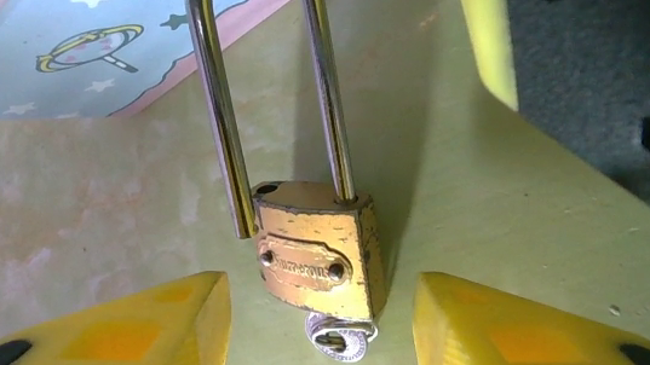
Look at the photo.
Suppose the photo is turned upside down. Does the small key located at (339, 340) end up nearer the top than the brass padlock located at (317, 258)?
yes
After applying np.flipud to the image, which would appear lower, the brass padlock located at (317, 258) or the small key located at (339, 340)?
the brass padlock
